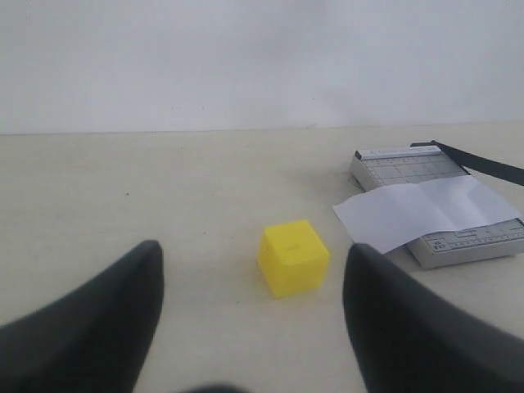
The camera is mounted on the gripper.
Would you mind estimating how wide the cube at column 293, row 255 is in cm? Just the number.
8.8

What is the distance between the camera and the cube at column 293, row 255 in cm? Just the number.
44.6

